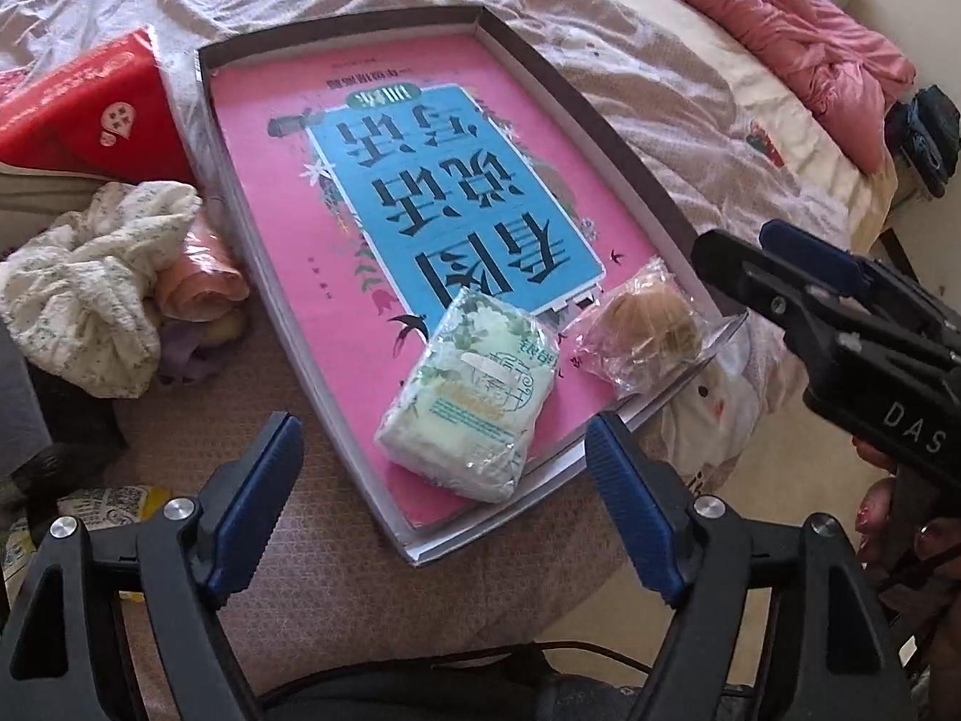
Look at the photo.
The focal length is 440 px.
Operator: Looking from the camera, on which side of the green-and-white tissue pack would you fail to find the pink roll, left or right?
Robot: right
Operator: Which side edge of the image is the pink roll close to, left or right?
Robot: left
Operator: If a level laser beam moves downward across the image from its top, which of the bagged brown bun or the shallow grey box lid does it cross first?
Robot: the shallow grey box lid
Operator: If the green-and-white tissue pack and the bagged brown bun swapped places, which one would move leftward in the picture, the bagged brown bun or the green-and-white tissue pack?
Robot: the bagged brown bun
Operator: With the gripper at the image centre, which of its sides is less likely to bump the crumpled floral cloth located at column 93, row 286, left or right?
Robot: right
Operator: Using screen coordinates where y increases downward, is the dy needed to move a cursor from the green-and-white tissue pack to the shallow grey box lid negative or positive?
Robot: negative
